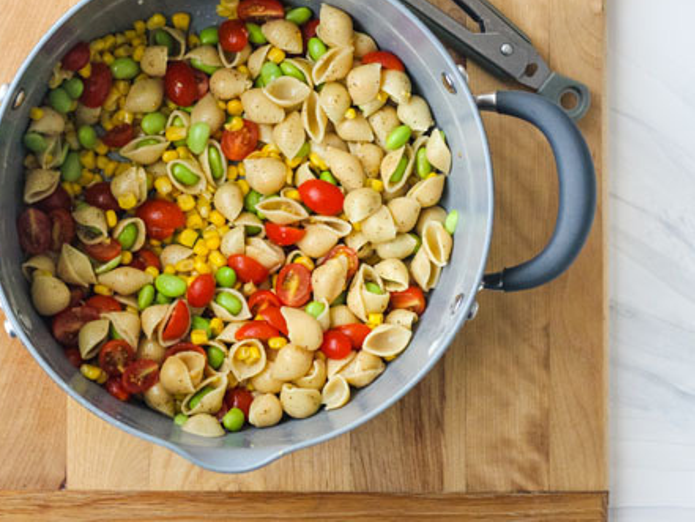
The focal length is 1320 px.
the black handle at (568, 190) length - 9.0 cm
the black handle at (568, 190) distance from lens - 65.5 cm
